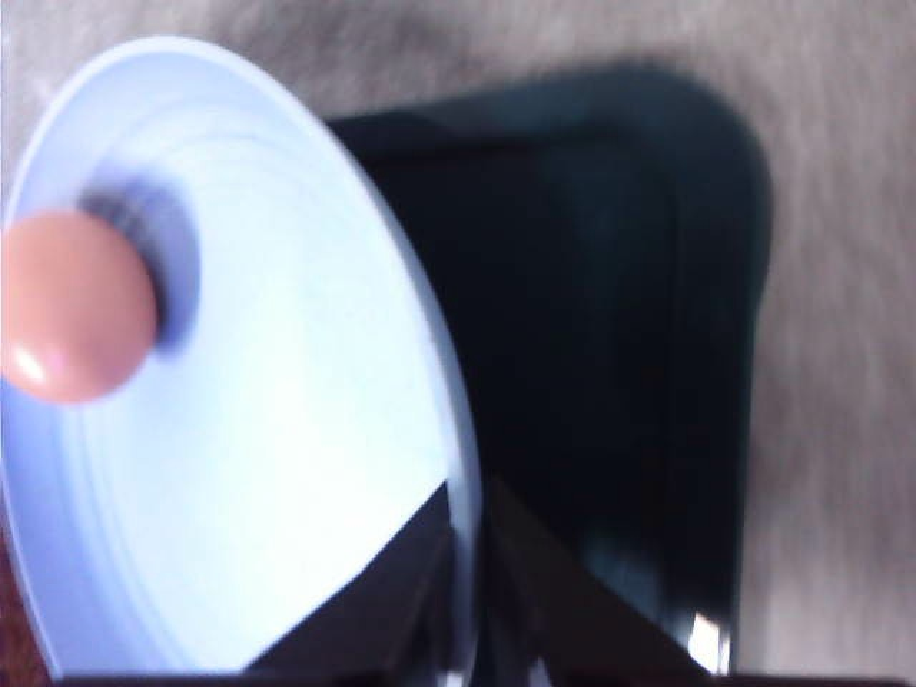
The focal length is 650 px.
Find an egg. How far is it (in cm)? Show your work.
Position in the image: (72, 325)
Endpoints: (79, 211), (79, 401)
Size in the image = 401 - 211 = 190 px
True size ≈ 5.1 cm
Distance = focal length * true size / size in the image = 650 * 5.1 / 190 = 17.4 cm
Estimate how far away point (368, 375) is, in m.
0.14
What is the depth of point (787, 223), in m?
0.10
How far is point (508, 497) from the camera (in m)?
0.11
